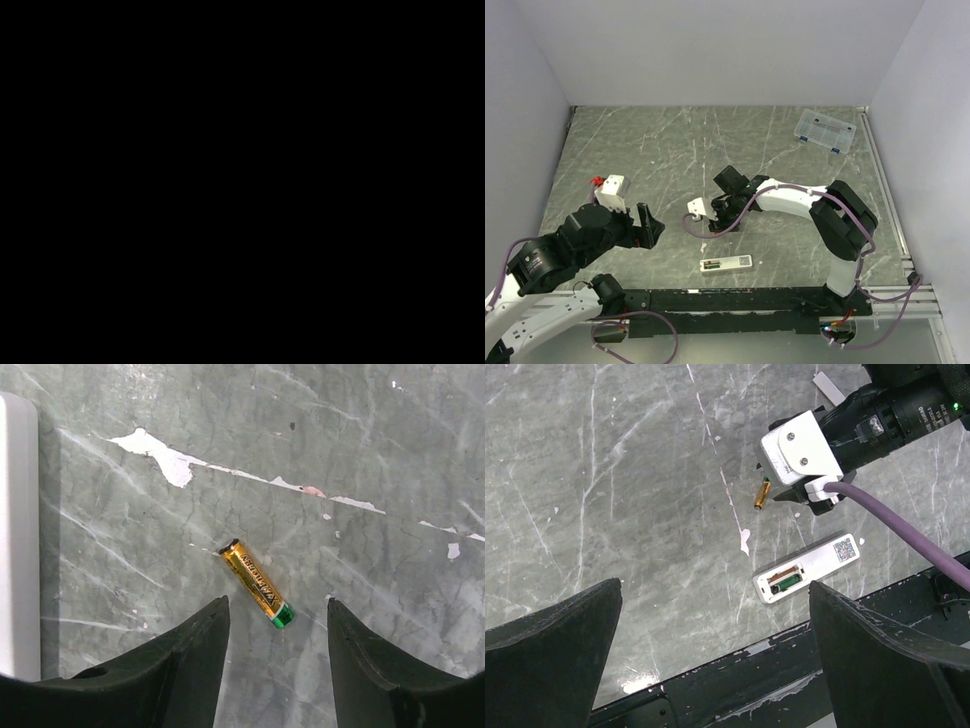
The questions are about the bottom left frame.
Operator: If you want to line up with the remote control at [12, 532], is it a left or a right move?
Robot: Should be left.
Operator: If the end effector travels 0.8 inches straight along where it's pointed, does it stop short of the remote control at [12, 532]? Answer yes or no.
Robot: No
